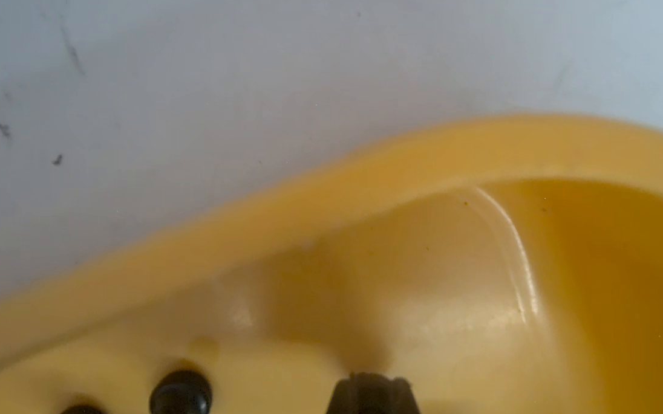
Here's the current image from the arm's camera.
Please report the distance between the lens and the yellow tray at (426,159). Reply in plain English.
The depth of the yellow tray at (426,159) is 3.8 cm.
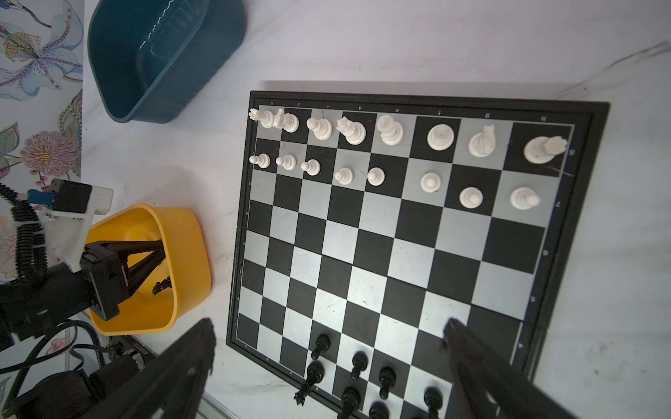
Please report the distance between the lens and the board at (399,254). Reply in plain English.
The depth of the board at (399,254) is 22.1 cm.
